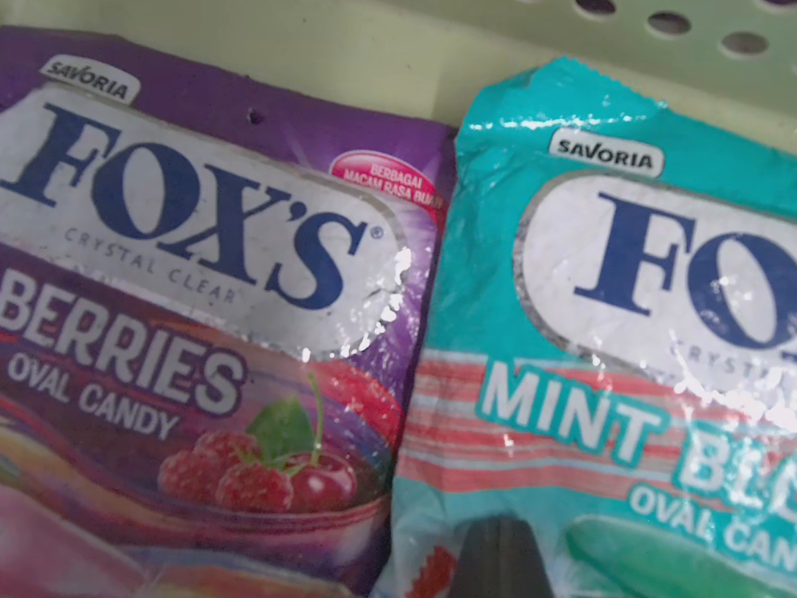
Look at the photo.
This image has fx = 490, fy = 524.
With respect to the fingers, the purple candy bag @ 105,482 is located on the left.
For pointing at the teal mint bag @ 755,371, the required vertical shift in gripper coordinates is up.
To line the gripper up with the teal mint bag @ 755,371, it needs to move 5 centimeters right.
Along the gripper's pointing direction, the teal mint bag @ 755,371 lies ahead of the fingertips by 1 centimeter.
